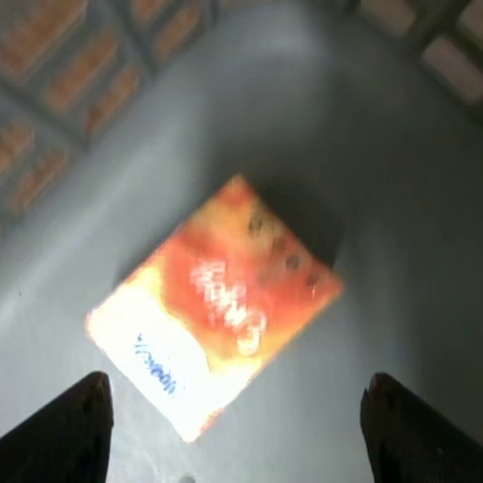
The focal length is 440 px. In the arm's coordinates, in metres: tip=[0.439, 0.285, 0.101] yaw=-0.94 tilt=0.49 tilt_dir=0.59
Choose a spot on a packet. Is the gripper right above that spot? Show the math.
Packet: at (227, 290)
Spot straight below the gripper: (229, 352)
Offset right in the image ≈ 0.000 m
Offset up in the image ≈ 0.020 m
Image right, in the arm's axes = (cos(yaw), sin(yaw)) = (cos(-0.94), sin(-0.94)) = (0.590, -0.808)
Image up, in the arm's axes = (-sin(yaw), cos(yaw)) = (0.808, 0.590)
Move = offset right × image right + offset up × image up = 0.000 × (0.590, -0.808) + 0.020 × (0.808, 0.590) = (0.016, 0.012) m
Goal = tip + move = (0.439, 0.285) + (0.016, 0.012) = (0.455, 0.297) m
Length of the move = √(0.016² + 0.012²) = 0.02000 m
Lined up (within 0.02 m)? 0.02000 ≥ 0.02, so no
